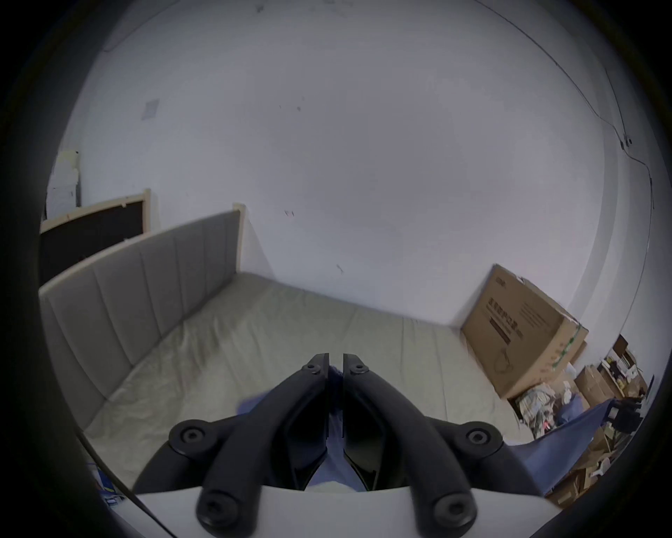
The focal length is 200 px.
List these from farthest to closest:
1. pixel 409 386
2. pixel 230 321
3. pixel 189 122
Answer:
1. pixel 189 122
2. pixel 230 321
3. pixel 409 386

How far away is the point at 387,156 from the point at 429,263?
597 millimetres

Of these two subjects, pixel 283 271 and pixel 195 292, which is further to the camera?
pixel 283 271

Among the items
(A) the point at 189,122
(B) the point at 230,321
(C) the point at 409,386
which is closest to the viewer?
(C) the point at 409,386

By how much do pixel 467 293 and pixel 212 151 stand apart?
1763mm

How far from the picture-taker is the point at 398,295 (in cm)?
108.8

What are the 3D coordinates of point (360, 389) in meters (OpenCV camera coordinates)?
(0.010, 0.049, 0.071)

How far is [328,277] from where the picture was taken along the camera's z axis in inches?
43.25

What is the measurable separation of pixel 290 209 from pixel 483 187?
1.052 meters

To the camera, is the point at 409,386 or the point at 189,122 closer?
the point at 409,386

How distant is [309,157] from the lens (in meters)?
0.881

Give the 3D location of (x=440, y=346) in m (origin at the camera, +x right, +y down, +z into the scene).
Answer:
(0.561, 0.418, 0.930)

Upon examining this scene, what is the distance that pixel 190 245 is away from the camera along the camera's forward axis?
602 mm

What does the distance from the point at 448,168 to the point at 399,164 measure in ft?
0.865

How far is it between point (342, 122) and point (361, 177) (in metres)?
0.301

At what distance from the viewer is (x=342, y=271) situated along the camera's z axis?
3.535 ft

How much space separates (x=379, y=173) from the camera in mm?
876

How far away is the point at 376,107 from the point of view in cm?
74.7

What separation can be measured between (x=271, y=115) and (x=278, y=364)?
1.161m

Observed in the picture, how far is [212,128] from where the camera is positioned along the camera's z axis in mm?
838

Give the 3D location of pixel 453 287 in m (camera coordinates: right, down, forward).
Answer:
(0.682, 0.105, 1.032)

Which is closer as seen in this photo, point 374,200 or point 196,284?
point 196,284

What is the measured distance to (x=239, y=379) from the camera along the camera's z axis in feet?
1.671
